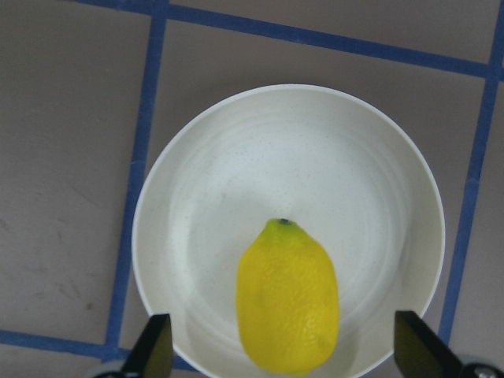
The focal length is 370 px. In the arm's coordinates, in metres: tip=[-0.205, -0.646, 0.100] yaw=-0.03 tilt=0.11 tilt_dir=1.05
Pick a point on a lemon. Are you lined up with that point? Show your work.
Lemon: pixel (287, 307)
Going straight down, the gripper lands at: (272, 296)
Gap right in the picture ≈ 0.008 m
Gap up in the picture ≈ -0.005 m
Picture right, in the arm's axes = (cos(yaw), sin(yaw)) = (cos(-0.03), sin(-0.03)) = (1.000, -0.030)
Picture up, in the arm's axes = (-sin(yaw), cos(yaw)) = (0.030, 1.000)
Move = gap right * picture right + gap up * picture up = 0.008 * (1.000, -0.030) + (-0.005) * (0.030, 1.000) = (0.008, -0.005) m
Target = tip + move = (-0.205, -0.646) + (0.008, -0.005) = (-0.197, -0.651) m
Distance to move = sqrt(0.008^2 + (-0.005)^2) = 0.009 m
Lined up (within 0.02 m)? 0.009 < 0.02, so yes
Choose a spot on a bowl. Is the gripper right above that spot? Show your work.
Bowl: pixel (309, 155)
Going straight down, the gripper lands at: (272, 296)
Gap right in the picture ≈ 0.033 m
Gap up in the picture ≈ 0.079 m
Picture right, in the arm's axes = (cos(yaw), sin(yaw)) = (cos(-0.03), sin(-0.03)) = (1.000, -0.030)
Picture up, in the arm's axes = (-sin(yaw), cos(yaw)) = (0.030, 1.000)
Move = gap right * picture right + gap up * picture up = 0.033 * (1.000, -0.030) + 0.079 * (0.030, 1.000) = (0.035, 0.078) m
Target = tip + move = (-0.205, -0.646) + (0.035, 0.078) = (-0.170, -0.568) m
Distance to move = sqrt(0.035^2 + 0.078^2) = 0.085 m
Lined up (within 0.02 m)? 0.085 >= 0.02, so no
